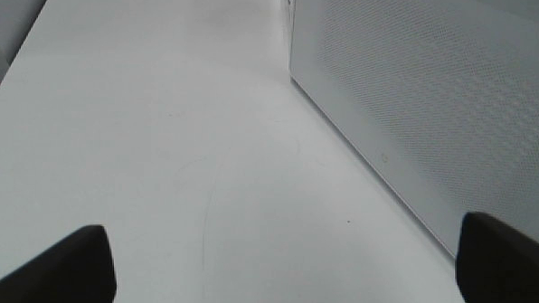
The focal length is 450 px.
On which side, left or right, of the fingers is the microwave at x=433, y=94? right
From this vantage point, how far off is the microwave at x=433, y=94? 13.4 inches
